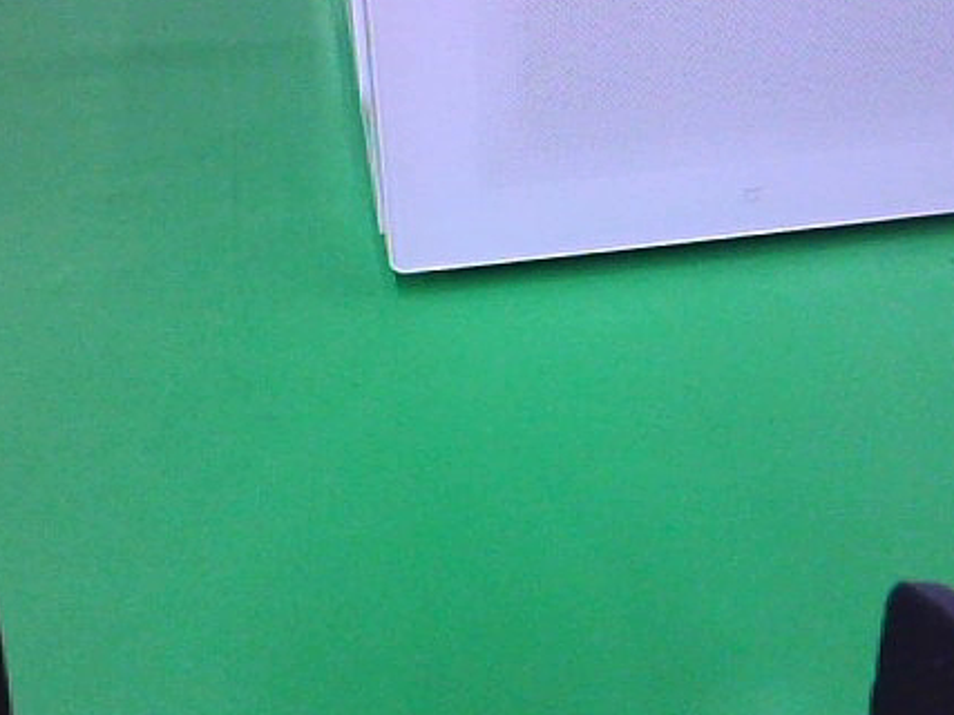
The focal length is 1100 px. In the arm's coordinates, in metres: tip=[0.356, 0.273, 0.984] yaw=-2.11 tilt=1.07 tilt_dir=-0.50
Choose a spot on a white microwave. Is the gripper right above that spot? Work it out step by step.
White microwave: pixel (765, 74)
Going straight down, the gripper lands: below the picture
Gap right in the picture ≈ 0.136 m
Gap up in the picture ≈ 0.378 m
Picture right, in the arm's axes = (cos(yaw), sin(yaw)) = (cos(-2.11), sin(-2.11)) = (-0.513, -0.858)
Picture up, in the arm's axes = (-sin(yaw), cos(yaw)) = (0.858, -0.513)
Move = gap right · picture right + gap up · picture up = 0.136 · (-0.513, -0.858) + 0.378 · (0.858, -0.513) = (0.255, -0.311) m
Target = tip + move = (0.356, 0.273) + (0.255, -0.311) = (0.611, -0.038) m
Length of the move = √(0.255² + (-0.311)²) = 0.402 m
Lined up (within 0.02 m)? 0.402 ≥ 0.02, so no
